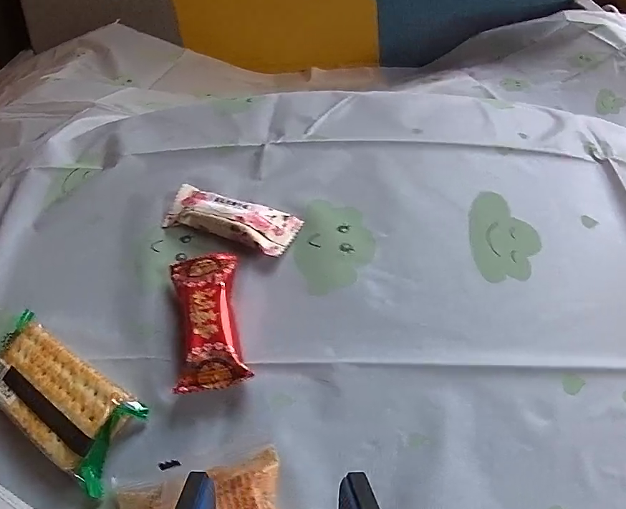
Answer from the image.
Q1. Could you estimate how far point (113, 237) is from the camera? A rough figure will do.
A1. 267 mm

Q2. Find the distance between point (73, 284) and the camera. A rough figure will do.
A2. 245 mm

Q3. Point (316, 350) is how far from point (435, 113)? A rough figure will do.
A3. 219 mm

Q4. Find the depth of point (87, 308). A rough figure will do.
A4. 232 mm

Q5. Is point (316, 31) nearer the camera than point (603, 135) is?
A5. no

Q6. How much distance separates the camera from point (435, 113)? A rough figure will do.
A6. 324 mm

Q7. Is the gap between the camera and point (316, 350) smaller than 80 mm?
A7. no

